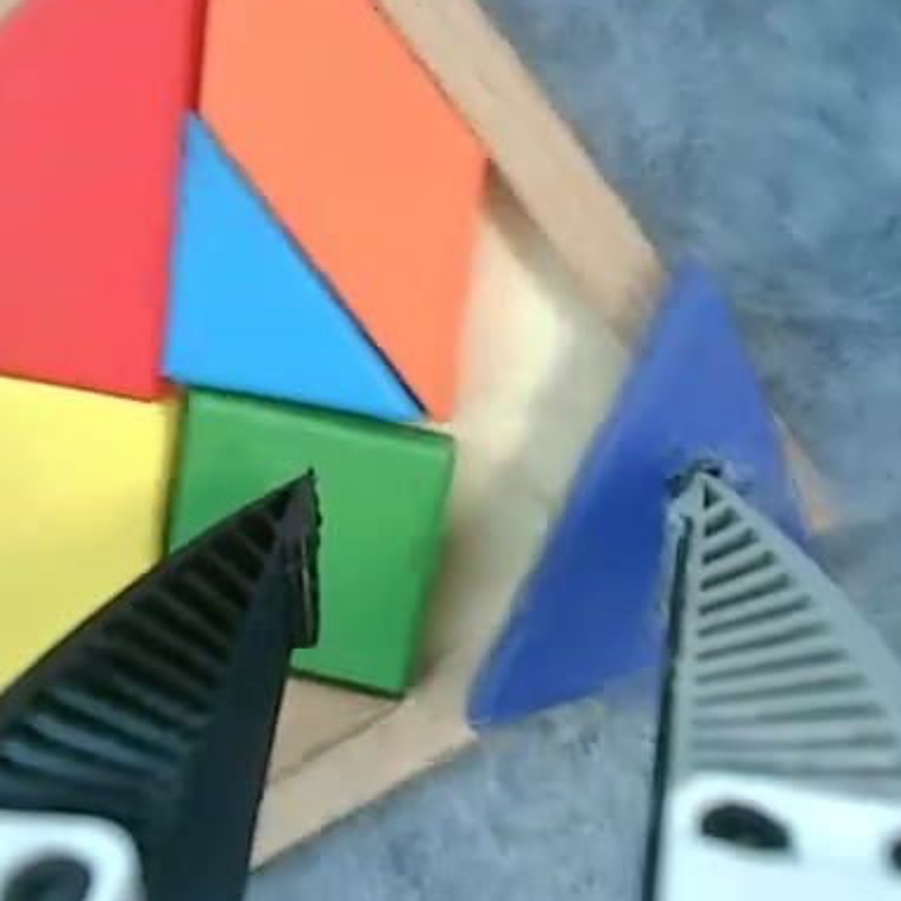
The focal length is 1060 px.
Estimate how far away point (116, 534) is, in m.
0.13
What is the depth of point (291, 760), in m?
0.14
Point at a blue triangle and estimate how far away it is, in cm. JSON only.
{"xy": [260, 324], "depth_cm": 12.4}
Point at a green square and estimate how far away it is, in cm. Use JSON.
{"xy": [380, 475], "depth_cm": 12.5}
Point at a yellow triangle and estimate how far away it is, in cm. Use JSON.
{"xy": [8, 498], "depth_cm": 13.4}
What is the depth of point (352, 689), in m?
0.14
